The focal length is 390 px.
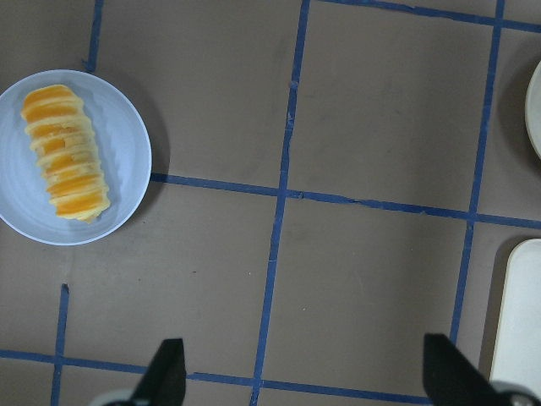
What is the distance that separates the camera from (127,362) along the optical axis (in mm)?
488

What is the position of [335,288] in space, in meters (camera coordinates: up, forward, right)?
(-0.107, 0.490, 0.078)

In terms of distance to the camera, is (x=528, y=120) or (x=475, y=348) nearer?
(x=528, y=120)

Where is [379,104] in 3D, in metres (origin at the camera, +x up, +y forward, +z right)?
(0.120, 0.478, 0.131)

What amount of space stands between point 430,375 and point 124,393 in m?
0.46

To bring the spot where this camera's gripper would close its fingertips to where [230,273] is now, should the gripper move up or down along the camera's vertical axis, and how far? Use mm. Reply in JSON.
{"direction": "down", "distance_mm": 30}

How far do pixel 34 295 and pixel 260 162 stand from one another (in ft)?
1.06

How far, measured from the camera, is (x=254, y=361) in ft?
1.61

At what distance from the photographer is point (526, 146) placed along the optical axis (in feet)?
1.59

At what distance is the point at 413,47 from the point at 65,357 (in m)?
0.57

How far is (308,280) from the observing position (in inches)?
19.22

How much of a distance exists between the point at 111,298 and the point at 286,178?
0.26 meters

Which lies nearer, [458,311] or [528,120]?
[528,120]

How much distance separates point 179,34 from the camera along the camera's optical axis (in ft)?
1.54

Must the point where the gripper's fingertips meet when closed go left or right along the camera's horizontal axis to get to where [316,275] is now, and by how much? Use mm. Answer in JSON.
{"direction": "right", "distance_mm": 43}

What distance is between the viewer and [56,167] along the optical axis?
1.400ft

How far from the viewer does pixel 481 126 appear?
1.584ft

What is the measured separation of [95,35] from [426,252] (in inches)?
18.90

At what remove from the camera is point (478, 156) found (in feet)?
1.59

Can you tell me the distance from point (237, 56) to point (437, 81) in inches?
9.61

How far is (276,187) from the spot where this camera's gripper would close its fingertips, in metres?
0.33

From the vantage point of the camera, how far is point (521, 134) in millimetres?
484

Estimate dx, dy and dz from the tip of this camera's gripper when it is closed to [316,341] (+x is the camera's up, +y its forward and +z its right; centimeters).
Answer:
(-11.6, 33.3, 4.4)

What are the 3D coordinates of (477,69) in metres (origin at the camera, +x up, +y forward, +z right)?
(0.163, 0.479, 0.250)
